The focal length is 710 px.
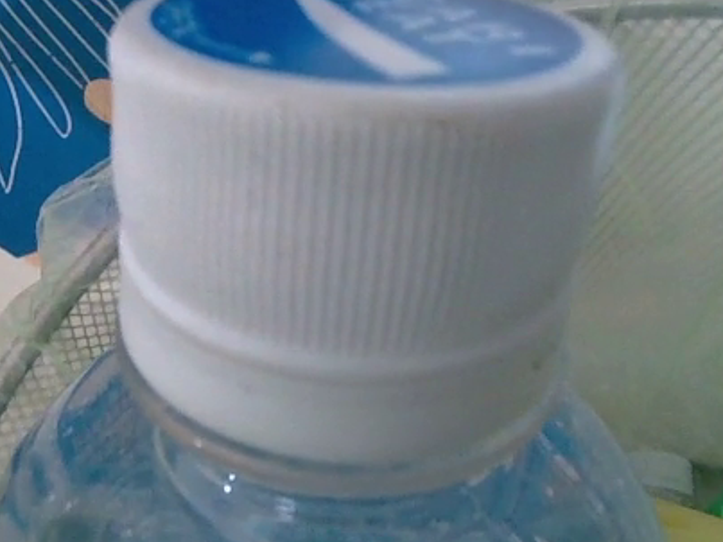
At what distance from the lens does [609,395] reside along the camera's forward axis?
10.99 inches

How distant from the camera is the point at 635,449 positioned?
31.8 centimetres

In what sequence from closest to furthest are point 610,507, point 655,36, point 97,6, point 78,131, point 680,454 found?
1. point 610,507
2. point 655,36
3. point 680,454
4. point 97,6
5. point 78,131

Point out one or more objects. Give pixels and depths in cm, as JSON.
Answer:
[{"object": "white-capped bottle", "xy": [348, 282], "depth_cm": 5.6}]

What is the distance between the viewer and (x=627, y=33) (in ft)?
0.497

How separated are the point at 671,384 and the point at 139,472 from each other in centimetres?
23.0

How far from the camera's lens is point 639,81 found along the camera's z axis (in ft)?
0.519

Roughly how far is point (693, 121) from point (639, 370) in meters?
0.122

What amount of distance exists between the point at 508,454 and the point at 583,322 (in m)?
0.185

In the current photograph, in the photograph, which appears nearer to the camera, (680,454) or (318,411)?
(318,411)

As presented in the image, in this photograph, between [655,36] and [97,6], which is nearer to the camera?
[655,36]

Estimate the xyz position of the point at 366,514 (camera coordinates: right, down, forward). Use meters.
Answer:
(0.000, 0.022, 0.064)

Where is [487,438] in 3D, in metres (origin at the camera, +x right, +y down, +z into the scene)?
(0.012, 0.016, 0.068)

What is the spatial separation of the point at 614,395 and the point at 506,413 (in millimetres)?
228

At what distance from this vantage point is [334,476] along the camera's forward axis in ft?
0.209

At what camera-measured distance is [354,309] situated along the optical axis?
0.057 m

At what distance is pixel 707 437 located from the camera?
27.7cm

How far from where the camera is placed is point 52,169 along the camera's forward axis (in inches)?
17.04
